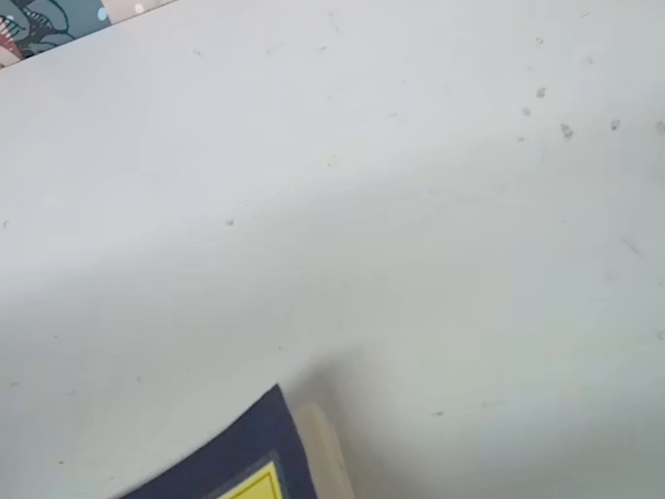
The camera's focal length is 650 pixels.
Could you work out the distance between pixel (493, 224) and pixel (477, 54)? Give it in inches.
roughly 3.7 inches
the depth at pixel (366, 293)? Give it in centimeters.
roughly 23.0 centimeters
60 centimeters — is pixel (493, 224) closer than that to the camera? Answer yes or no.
yes
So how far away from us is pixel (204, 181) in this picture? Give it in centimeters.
roughly 29.1 centimeters
